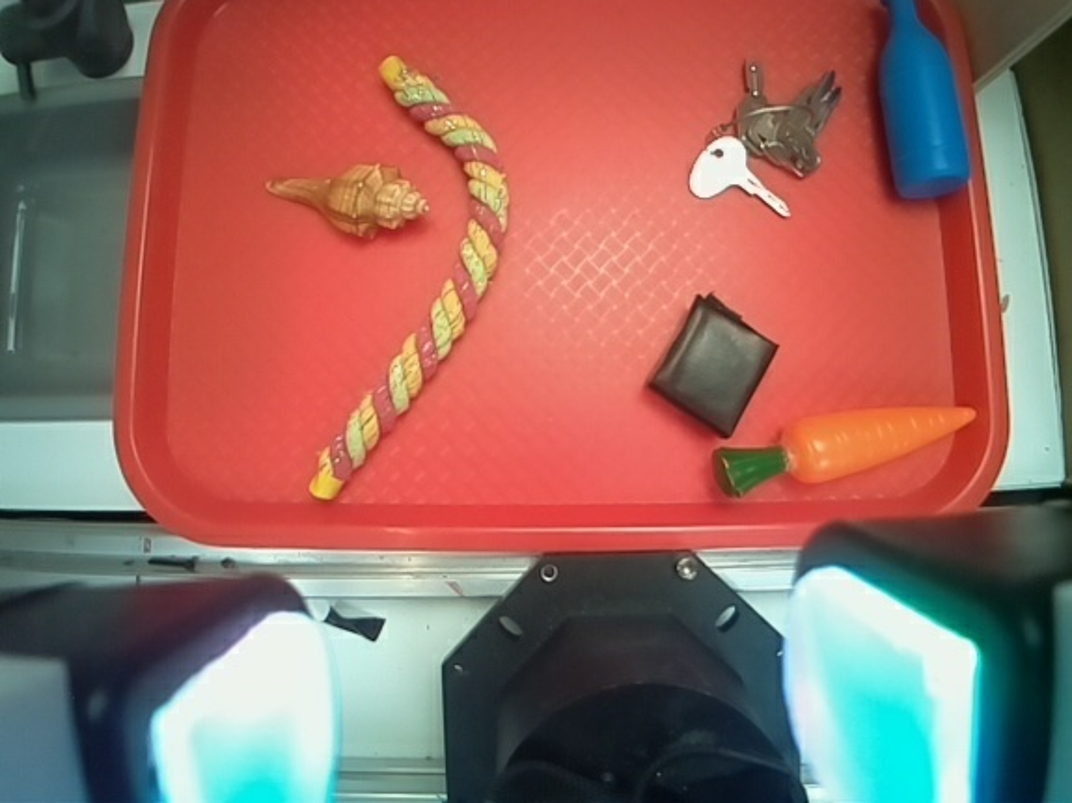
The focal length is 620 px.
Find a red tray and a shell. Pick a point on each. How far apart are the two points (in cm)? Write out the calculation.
Red tray: at (560, 515), depth ≈ 27.4 cm
Shell: at (355, 200), depth ≈ 26.5 cm
Offset across the image ≈ 16.5 cm
Depth offset = 27.4 - 26.5 = 0.9 cm
Straight-line distance = √(offset across the image² + depth offset²) = √(16.5² + 0.9²) = 16.5 cm
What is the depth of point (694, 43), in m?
0.297
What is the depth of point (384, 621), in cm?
27.5
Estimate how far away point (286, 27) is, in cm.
29.5
